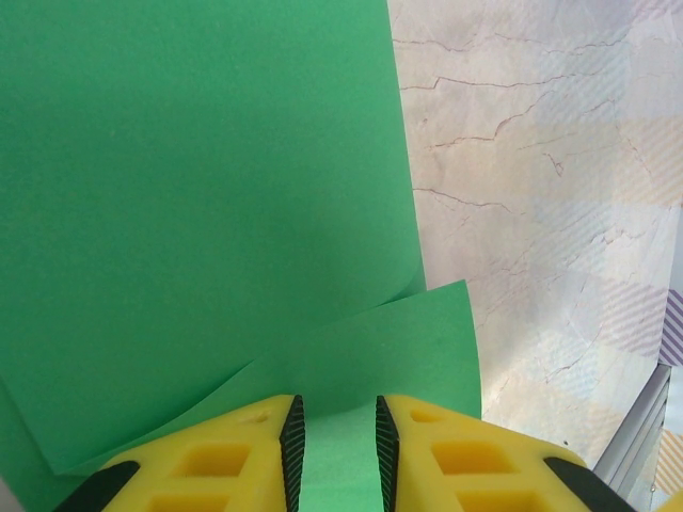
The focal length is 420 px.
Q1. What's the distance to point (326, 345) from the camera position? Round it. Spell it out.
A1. nine centimetres

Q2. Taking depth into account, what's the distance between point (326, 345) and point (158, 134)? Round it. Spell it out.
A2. five centimetres

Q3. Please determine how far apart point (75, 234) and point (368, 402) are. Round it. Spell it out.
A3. eight centimetres

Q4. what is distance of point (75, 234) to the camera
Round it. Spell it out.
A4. six centimetres

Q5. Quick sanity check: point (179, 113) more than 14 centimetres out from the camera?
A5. no

